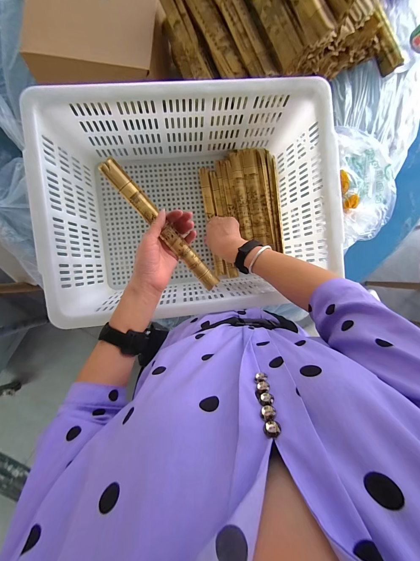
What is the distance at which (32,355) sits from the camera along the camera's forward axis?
1.313 metres

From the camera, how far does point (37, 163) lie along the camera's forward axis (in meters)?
0.414

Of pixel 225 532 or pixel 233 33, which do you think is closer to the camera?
pixel 225 532

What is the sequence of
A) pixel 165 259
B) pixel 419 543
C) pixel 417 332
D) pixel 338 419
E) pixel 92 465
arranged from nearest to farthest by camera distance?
pixel 419 543 < pixel 338 419 < pixel 92 465 < pixel 417 332 < pixel 165 259

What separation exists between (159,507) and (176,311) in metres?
0.288

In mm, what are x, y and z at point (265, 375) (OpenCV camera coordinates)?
(51, 87, 225)

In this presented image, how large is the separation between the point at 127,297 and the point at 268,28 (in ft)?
1.762

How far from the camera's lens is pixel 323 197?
47.1cm

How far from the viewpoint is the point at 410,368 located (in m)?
0.224

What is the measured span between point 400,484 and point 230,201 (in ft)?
1.858

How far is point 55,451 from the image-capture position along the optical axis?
27.9 centimetres

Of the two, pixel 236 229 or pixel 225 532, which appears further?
pixel 236 229

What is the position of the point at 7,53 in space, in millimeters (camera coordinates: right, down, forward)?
(-471, -528, 575)

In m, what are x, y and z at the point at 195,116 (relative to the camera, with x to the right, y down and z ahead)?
(-0.028, -0.322, 0.484)

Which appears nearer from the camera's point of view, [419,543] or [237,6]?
[419,543]

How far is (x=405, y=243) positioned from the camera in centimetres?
135.5

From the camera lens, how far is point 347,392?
0.181 meters

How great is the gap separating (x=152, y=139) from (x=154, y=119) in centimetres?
5.5

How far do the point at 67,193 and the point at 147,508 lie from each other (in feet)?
1.674

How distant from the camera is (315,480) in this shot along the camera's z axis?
145 millimetres

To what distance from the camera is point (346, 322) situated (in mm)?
299

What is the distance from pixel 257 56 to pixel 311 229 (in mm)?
339

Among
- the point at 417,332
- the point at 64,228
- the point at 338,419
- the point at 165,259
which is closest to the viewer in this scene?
the point at 338,419
